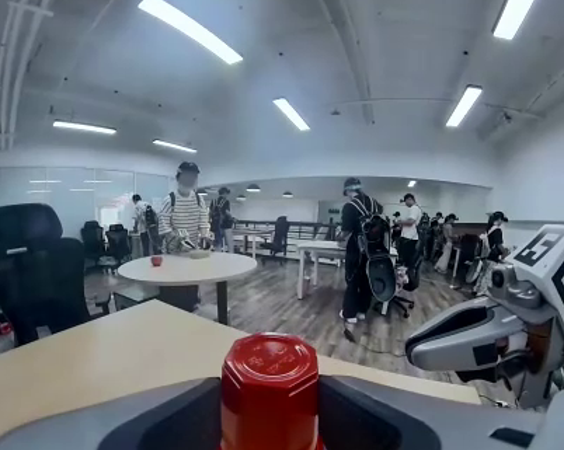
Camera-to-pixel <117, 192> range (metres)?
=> About 4.39 meters.
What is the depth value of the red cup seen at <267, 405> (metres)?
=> About 0.08 meters.
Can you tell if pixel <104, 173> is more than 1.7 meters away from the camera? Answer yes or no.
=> Yes.
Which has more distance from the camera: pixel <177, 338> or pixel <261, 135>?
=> Pixel <261, 135>.
